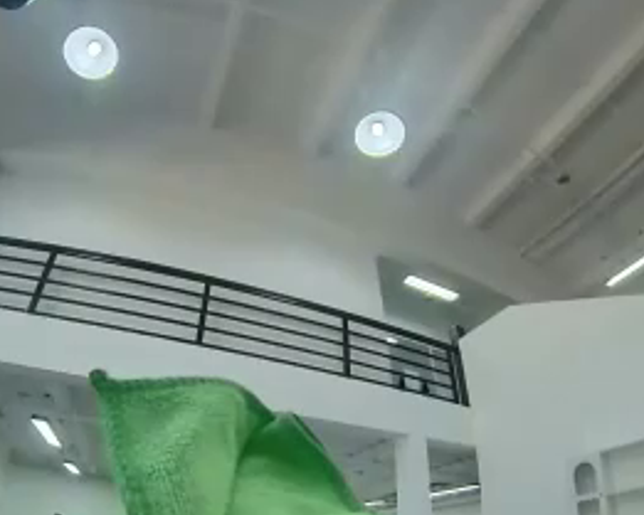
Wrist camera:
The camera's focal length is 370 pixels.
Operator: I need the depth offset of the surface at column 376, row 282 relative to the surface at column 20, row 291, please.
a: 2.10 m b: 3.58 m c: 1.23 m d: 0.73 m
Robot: a
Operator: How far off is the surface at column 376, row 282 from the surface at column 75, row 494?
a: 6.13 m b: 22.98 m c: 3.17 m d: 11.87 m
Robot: a
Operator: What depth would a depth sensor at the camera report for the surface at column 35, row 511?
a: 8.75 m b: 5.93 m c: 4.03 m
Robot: c
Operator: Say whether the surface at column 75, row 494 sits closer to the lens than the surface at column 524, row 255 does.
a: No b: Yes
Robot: b
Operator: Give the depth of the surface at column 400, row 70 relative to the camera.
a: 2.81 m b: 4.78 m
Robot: b
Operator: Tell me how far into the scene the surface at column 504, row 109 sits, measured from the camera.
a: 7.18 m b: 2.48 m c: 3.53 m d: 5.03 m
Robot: d
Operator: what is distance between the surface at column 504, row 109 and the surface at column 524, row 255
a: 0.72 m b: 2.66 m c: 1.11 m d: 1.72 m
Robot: b
